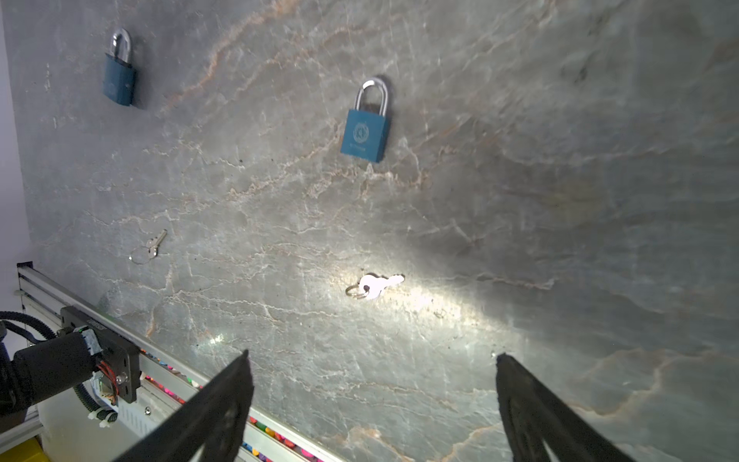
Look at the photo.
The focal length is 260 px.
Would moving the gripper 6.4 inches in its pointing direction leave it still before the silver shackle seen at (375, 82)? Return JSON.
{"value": false}

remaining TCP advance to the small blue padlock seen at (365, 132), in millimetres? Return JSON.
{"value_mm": 90}

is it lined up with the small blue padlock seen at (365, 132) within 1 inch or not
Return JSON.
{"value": false}

